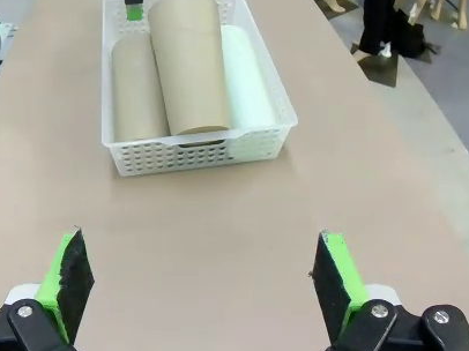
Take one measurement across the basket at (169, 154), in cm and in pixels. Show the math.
Real size ≈ 21.4 cm
Edges: (101, 89), (276, 68)
Apparent size = √((276 - 101)² + (89 - 68)²) = 176 px
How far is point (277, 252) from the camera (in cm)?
41.5
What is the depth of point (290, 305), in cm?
37.1
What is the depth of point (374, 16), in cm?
200.0
